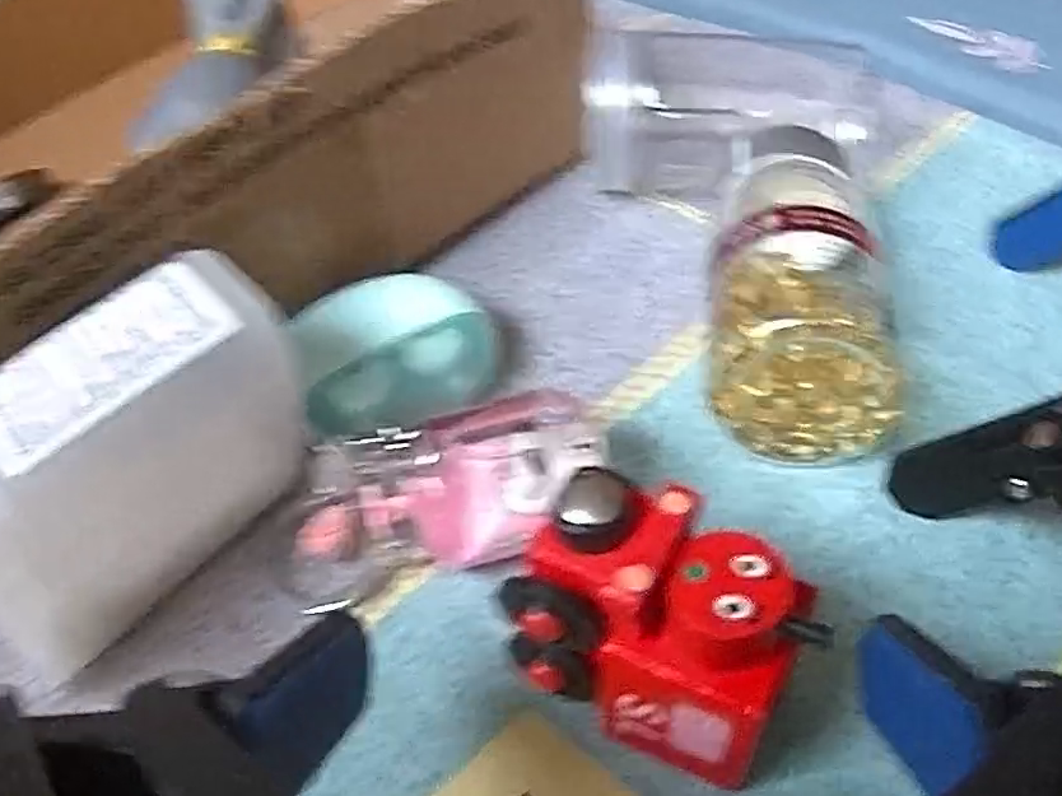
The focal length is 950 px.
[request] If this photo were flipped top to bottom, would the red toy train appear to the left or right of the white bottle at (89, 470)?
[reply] right
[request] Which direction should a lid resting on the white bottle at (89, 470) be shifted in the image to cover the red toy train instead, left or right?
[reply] right
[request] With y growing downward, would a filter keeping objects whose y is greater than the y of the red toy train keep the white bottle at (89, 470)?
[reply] no
